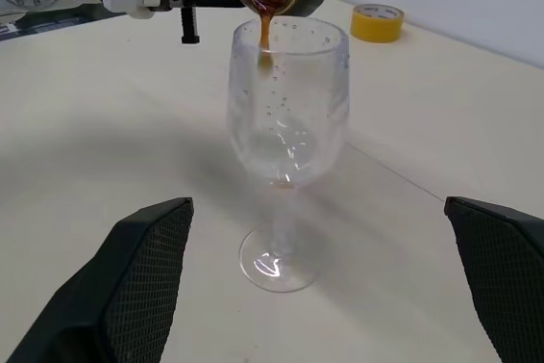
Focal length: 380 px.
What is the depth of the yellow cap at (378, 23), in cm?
65.7
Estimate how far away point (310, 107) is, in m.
0.19
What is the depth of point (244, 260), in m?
0.30
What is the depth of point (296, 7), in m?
0.20
